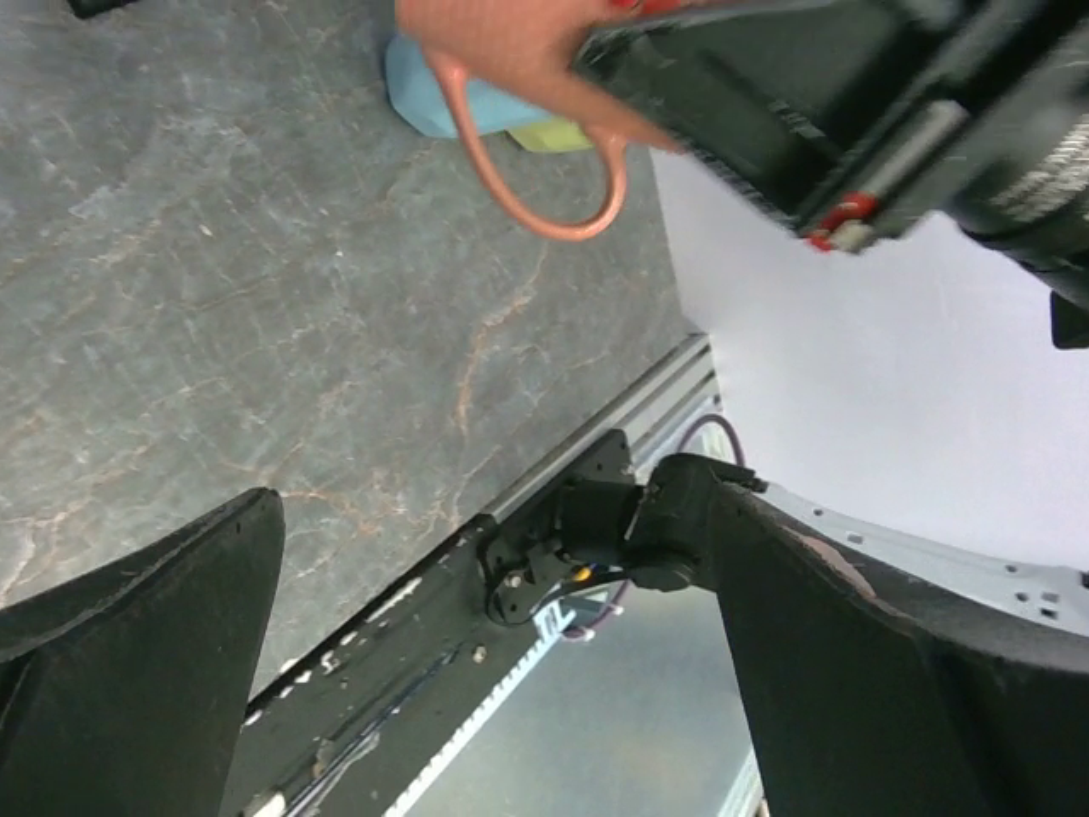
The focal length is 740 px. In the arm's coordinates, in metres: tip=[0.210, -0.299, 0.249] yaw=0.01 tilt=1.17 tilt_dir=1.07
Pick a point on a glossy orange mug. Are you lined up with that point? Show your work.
Glossy orange mug: pixel (497, 41)
Spot straight below the gripper: (57, 476)
Error right in the image ≈ 0.047 m
Error up in the image ≈ 0.131 m
Image right, in the arm's axes = (cos(yaw), sin(yaw)) = (cos(0.01), sin(0.01)) = (1.000, 0.010)
Image up, in the arm's axes = (-sin(yaw), cos(yaw)) = (-0.010, 1.000)
Move = error right × image right + error up × image up = 0.047 × (1.000, 0.010) + 0.131 × (-0.010, 1.000) = (0.046, 0.131) m
New position = tip + move = (0.210, -0.299) + (0.046, 0.131) = (0.256, -0.168) m
Length of the move = √(0.046² + 0.131²) = 0.139 m
Lined up (within 0.02 m)? 0.139 ≥ 0.02, so no
